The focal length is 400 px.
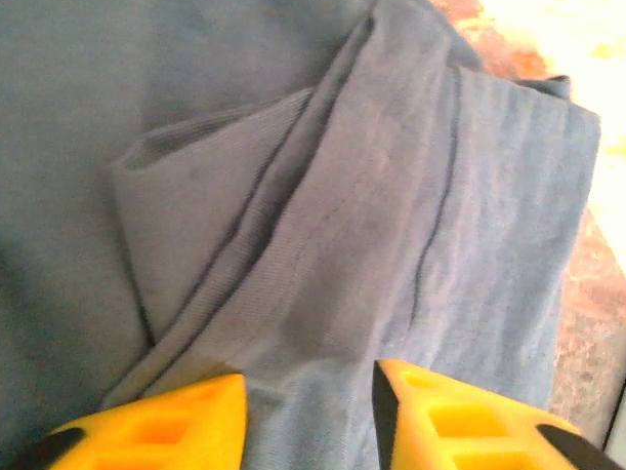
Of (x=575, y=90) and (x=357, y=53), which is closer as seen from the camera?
(x=357, y=53)

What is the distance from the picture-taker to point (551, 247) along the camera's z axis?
0.154 metres

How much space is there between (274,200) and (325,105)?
26 millimetres

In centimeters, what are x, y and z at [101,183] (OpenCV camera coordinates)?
(-3.7, -0.9, 7.0)

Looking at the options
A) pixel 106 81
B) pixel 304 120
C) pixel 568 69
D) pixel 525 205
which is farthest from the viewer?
pixel 568 69

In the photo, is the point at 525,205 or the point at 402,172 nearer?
the point at 402,172

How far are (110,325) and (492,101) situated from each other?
12.4 centimetres

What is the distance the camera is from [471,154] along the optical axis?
0.123 m

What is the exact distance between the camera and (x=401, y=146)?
0.105 m

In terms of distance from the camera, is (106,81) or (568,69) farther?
(568,69)

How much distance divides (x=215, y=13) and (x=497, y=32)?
122 mm

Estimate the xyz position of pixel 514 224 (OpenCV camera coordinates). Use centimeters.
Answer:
(7.2, -0.4, 14.5)

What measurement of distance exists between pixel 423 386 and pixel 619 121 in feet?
0.596

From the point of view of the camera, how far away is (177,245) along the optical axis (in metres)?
0.077

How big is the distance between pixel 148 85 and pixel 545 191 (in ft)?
0.459

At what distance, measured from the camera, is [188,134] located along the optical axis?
0.248 ft

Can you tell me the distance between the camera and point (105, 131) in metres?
0.069

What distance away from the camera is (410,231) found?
114 mm

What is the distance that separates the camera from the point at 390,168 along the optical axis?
0.104 m

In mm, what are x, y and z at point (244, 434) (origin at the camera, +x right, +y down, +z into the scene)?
(-15, 43, 87)

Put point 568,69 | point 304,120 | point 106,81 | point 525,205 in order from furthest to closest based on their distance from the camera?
1. point 568,69
2. point 525,205
3. point 304,120
4. point 106,81

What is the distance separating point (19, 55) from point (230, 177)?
0.039 meters

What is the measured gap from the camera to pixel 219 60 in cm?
7.9
